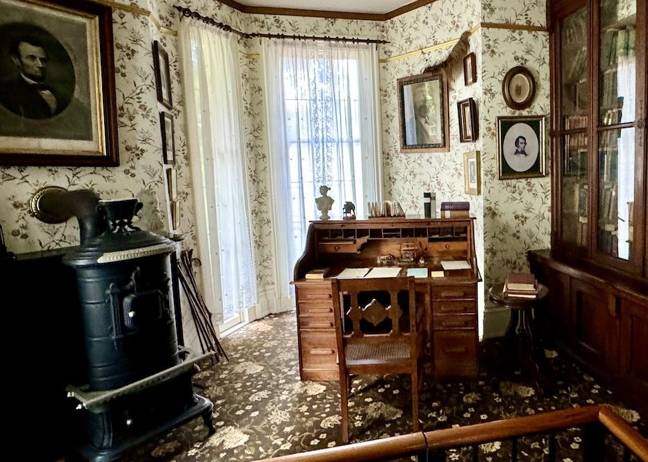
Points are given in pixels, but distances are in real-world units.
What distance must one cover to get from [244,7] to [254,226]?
7.12 ft

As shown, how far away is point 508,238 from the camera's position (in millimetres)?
3094

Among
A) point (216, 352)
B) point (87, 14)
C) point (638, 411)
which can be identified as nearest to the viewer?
point (638, 411)

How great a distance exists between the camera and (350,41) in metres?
3.75

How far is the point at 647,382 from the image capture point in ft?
6.78

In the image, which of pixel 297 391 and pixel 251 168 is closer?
pixel 297 391

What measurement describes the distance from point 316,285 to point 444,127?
6.25 feet

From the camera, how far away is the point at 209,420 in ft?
8.56

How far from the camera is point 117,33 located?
105 inches

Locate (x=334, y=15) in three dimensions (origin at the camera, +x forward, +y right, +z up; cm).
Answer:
(377, 13, 224)

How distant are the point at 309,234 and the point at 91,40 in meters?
1.90

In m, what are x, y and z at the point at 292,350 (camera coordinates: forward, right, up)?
(3.50, -0.21, -0.99)

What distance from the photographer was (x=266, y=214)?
4108mm

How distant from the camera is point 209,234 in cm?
364

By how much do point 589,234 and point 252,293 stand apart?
3.08m

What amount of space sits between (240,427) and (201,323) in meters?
1.03

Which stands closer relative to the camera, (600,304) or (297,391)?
(600,304)

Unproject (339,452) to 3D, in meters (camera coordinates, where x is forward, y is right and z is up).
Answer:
(1.09, 0.06, -0.58)

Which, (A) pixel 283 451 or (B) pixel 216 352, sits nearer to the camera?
(A) pixel 283 451

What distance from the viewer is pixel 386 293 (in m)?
3.08

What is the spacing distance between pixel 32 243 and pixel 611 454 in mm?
3381

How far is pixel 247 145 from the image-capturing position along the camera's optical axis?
12.9 ft

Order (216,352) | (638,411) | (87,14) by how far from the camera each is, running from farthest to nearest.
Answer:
(216,352) > (87,14) > (638,411)
